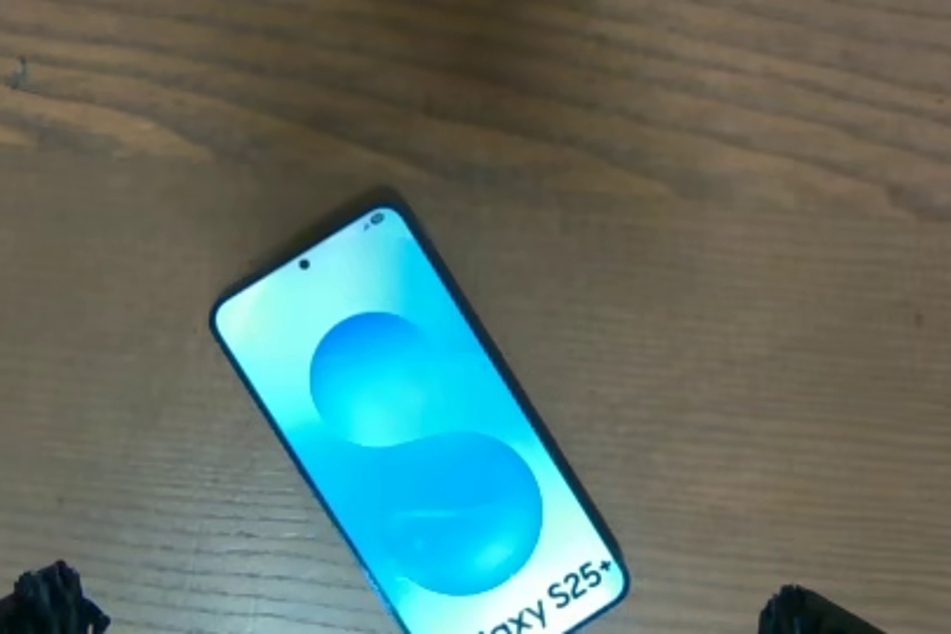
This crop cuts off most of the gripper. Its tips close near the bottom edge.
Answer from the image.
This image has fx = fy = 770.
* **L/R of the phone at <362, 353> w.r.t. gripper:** left
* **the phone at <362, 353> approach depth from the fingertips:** 15.6 centimeters
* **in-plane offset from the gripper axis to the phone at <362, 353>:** left 2.0 centimeters, down 3.5 centimeters
